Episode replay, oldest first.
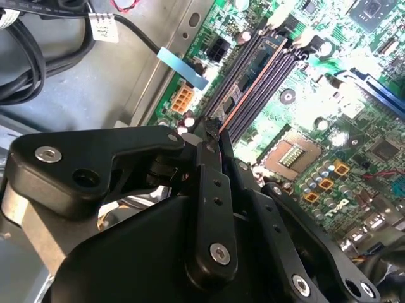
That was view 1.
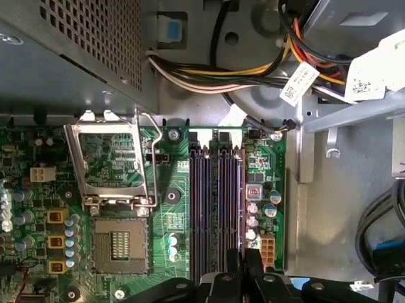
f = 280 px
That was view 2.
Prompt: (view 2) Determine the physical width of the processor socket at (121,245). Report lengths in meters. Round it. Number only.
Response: 0.04

